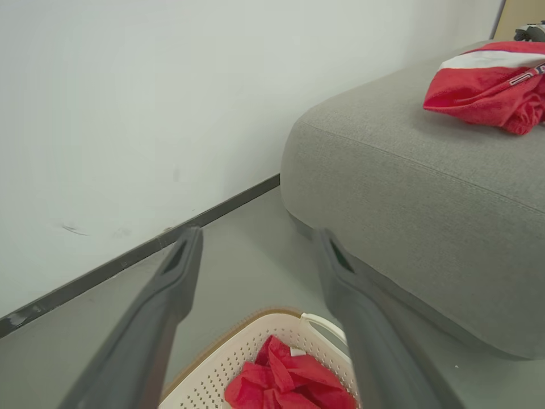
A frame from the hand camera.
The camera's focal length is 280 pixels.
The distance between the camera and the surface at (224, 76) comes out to 673 millimetres.
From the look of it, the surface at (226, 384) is 442 millimetres from the camera.
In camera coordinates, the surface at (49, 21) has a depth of 436 millimetres.
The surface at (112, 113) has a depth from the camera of 554 millimetres.
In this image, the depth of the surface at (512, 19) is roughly 1365 millimetres.
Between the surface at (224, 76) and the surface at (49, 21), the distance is 346 millimetres.
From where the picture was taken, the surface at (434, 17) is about 1110 millimetres away.
